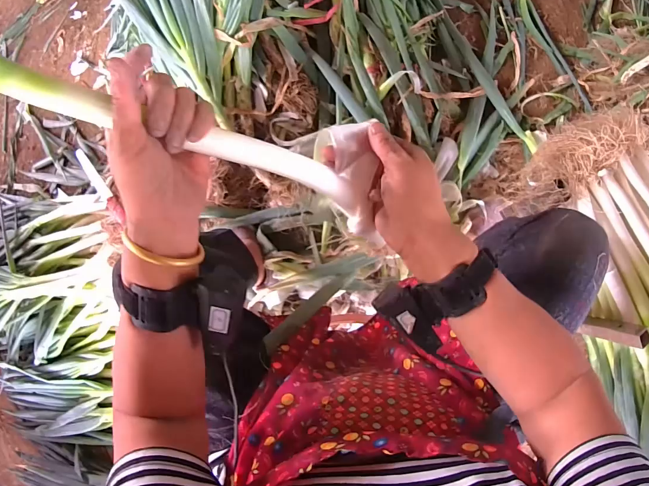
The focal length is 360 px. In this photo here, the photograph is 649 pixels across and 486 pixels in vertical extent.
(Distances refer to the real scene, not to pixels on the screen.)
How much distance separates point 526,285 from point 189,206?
386 millimetres

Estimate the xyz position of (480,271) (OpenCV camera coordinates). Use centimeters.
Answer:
(12.4, 2.5, 27.2)

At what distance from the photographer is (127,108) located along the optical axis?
18.5 cm

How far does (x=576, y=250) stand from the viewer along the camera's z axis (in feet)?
1.158

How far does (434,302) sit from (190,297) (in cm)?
19.9

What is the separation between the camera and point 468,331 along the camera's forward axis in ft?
0.909

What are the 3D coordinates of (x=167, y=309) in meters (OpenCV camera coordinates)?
(-0.115, 0.051, 0.246)

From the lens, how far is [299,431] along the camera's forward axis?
1.109 feet

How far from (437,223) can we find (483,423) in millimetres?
223

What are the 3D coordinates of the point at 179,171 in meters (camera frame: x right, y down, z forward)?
(-0.100, -0.048, 0.232)

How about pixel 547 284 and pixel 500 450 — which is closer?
pixel 500 450

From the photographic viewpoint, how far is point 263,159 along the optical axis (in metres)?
0.265

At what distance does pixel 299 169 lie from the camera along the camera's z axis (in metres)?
0.282

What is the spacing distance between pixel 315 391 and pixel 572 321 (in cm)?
31.3

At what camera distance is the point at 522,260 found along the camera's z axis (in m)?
0.414

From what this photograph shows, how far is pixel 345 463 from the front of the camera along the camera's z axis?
0.762 ft

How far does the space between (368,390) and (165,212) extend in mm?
276

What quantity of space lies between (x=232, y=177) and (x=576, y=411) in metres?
0.748

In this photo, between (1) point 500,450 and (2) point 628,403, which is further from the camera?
(2) point 628,403

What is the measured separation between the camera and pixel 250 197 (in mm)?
798
